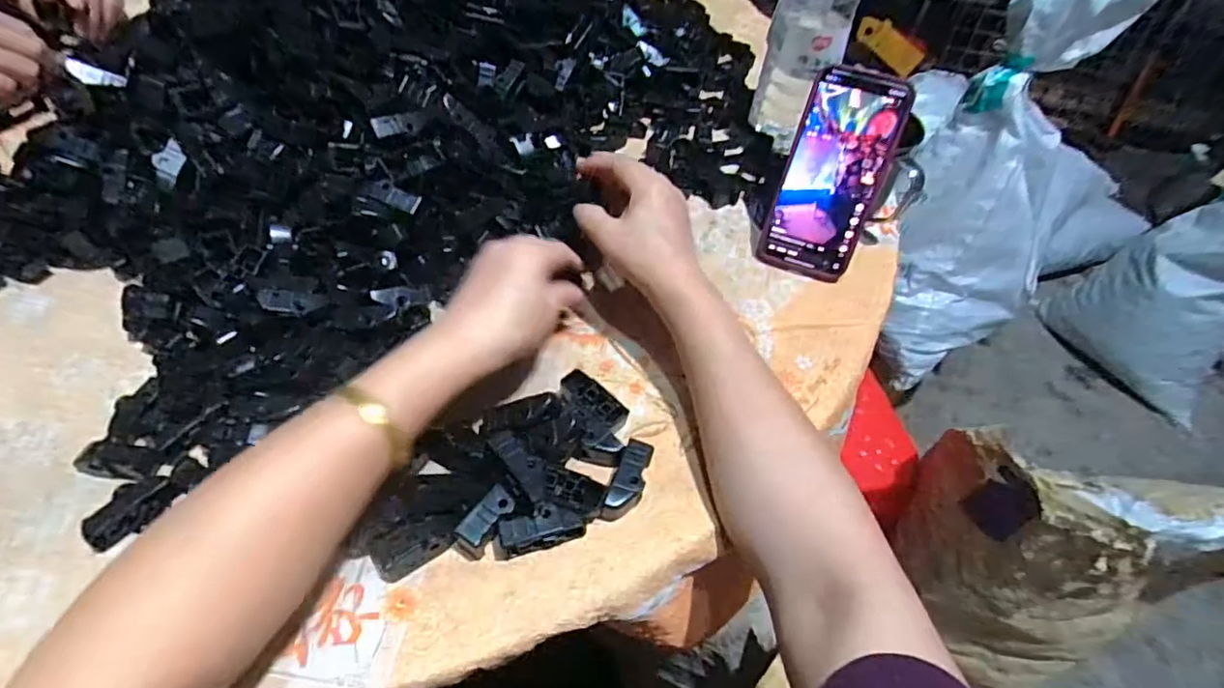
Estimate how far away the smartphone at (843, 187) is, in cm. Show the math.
Opposite edges: (876, 71), (793, 273)
Actual size parallel to the image plane ≈ 17.8 cm
Size in pixels = sqrt((876 - 793)^2 + (273 - 71)^2) = 218 px
Focal length ≈ 580 px
Depth = focal length * actual size / size in pixels = 580 * 17.8 / 218 = 47.4 cm
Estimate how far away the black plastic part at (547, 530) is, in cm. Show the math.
Opposite edges: (495, 541), (586, 516)
Actual size parallel to the image plane ≈ 5.5 cm
Size in pixels = sqrt((586 - 495)^2 + (541 - 516)^2) = 94 px
Depth = focal length * actual size / size in pixels = 580 * 5.5 / 94 = 33.9 cm
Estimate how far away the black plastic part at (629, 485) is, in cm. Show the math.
Opposite edges: (643, 441), (613, 520)
Actual size parallel to the image plane ≈ 5.2 cm
Size in pixels = sqrt((643 - 613)^2 + (520 - 441)^2) = 85 px
Depth = focal length * actual size / size in pixels = 580 * 5.2 / 85 = 35.5 cm
